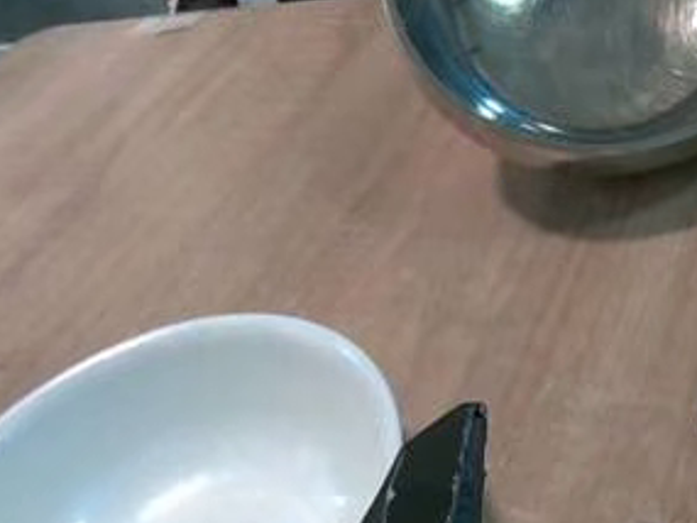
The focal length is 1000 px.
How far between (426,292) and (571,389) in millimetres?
85

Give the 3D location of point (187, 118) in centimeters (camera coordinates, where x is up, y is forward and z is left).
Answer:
(8.3, 60.5, 9.2)

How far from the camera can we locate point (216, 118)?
23.28 inches

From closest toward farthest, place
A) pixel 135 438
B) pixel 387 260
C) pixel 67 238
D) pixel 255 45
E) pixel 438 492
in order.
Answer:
pixel 438 492 < pixel 135 438 < pixel 387 260 < pixel 67 238 < pixel 255 45

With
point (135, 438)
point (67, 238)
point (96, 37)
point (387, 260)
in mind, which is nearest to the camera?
point (135, 438)

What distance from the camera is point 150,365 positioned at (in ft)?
1.138

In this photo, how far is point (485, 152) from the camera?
1.482 ft

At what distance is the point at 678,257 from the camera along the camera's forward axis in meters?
0.355

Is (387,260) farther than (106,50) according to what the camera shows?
No

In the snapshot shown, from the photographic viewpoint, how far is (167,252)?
0.490 m

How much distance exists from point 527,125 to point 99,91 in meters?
0.371

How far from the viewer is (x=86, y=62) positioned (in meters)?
0.741

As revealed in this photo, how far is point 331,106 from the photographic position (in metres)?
0.551

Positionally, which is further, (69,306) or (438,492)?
(69,306)

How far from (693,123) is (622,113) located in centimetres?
4.2

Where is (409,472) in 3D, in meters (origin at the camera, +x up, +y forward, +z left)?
(-0.019, 0.088, -0.005)

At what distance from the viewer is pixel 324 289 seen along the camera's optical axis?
419 millimetres

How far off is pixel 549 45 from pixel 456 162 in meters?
0.067

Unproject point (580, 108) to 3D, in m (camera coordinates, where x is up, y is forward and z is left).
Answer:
(0.066, 0.419, -0.099)

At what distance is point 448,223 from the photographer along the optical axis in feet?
1.382

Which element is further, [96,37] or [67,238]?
[96,37]

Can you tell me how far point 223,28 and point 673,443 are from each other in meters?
0.499

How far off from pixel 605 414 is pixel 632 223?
0.097 m
